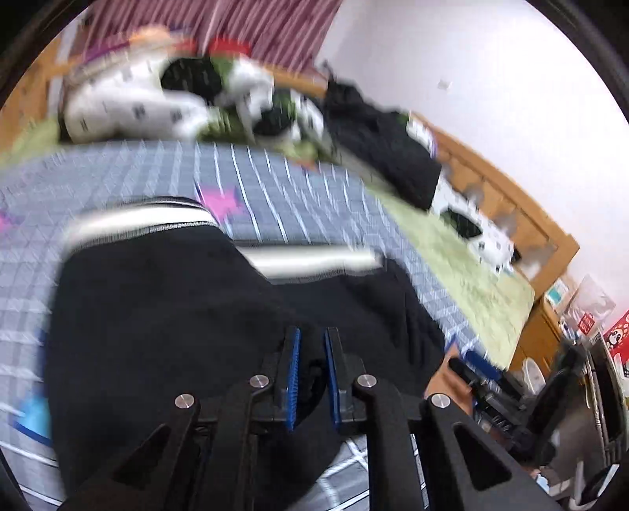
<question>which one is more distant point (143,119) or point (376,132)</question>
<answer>point (376,132)</answer>
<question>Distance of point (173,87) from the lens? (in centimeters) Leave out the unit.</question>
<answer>34.4</answer>
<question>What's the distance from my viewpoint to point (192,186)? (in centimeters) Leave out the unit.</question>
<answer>36.1</answer>
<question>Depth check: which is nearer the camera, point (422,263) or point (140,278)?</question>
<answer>point (140,278)</answer>
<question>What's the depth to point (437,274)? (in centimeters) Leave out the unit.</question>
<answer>48.0</answer>
